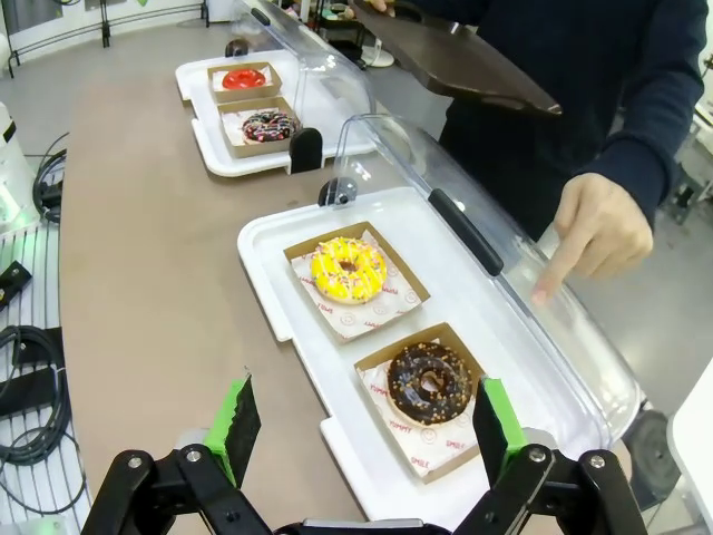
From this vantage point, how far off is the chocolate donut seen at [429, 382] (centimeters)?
43.0 cm.
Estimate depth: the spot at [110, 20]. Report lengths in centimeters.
259.4 cm.
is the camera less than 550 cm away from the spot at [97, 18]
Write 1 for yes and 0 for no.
1
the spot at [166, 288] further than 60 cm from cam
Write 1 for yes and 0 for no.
0
